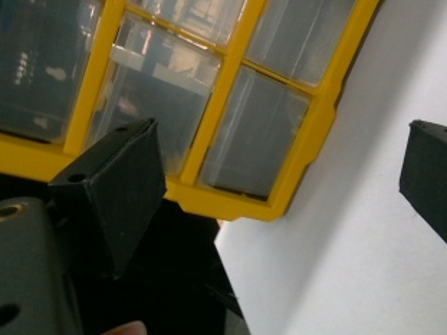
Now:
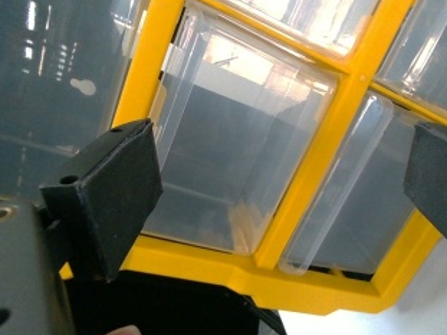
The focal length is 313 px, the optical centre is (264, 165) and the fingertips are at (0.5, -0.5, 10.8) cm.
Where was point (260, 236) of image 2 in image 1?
[182, 162]
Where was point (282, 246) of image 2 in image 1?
[197, 167]
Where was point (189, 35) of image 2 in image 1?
[125, 35]
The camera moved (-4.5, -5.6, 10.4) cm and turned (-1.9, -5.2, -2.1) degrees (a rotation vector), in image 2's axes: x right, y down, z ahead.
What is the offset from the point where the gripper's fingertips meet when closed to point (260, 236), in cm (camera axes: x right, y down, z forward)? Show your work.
Match in image 1: (182, 162)
Lens distortion: small
With the camera's turn undone = (182, 162) rotated by (1.9, 5.2, 2.1) degrees = (212, 149)
Parallax in y = 149 - 236 = -87 px
Pixels from centre = 149 - 165 = -16 px
Depth = (focal length * move down - pixels from centre * move ahead) / parallax = (313 * (-5.6) - (-16) * 10.4) / (-87) = (-1752.8 - (-166.4)) / (-87) = -1586.4 / (-87) = 18.2 cm
Right of the camera = (x - centre x) * depth / focal length = (260 - 264) * 18.2 / 313 = -0.2 cm
Down from the camera = (y - centre y) * depth / focal length = (236 - 165) * 18.2 / 313 = 4.1 cm
From the fingertips = (right, down, depth) - fingertips = (-0.2, 4.1, 18.2) - (0.5, -0.5, 10.8) = (-0.7, 4.6, 7.4) cm
Between the fingers? no
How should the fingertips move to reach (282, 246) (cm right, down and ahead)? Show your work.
Match in image 1: (197, 167)
Lens distortion: small
With the camera's turn undone = (197, 167) rotated by (1.9, 5.2, 2.1) degrees = (226, 155)
Parallax in y = 155 - 246 = -91 px
Pixels from centre = 155 - 165 = -10 px
Depth = (focal length * move down - pixels from centre * move ahead) / parallax = (313 * (-5.6) - (-10) * 10.4) / (-91) = (-1752.8 - (-104)) / (-91) = -1648.8 / (-91) = 18.1 cm
Right of the camera = (x - centre x) * depth / focal length = (282 - 264) * 18.1 / 313 = 1.0 cm
Down from the camera = (y - centre y) * depth / focal length = (246 - 165) * 18.1 / 313 = 4.7 cm
From the fingertips = (right, down, depth) - fingertips = (1.0, 4.7, 18.1) - (0.5, -0.5, 10.8) = (0.5, 5.2, 7.3) cm
Between the fingers? no
